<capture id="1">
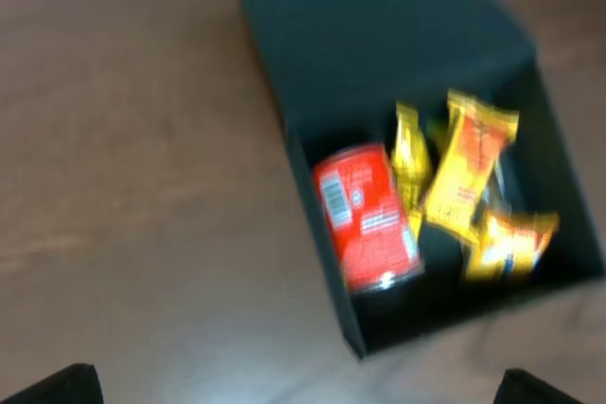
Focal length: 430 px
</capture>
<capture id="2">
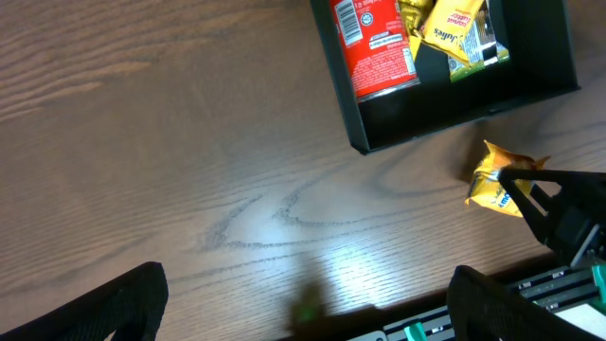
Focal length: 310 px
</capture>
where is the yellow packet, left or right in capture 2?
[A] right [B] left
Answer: A
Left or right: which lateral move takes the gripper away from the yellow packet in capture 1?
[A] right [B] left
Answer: B
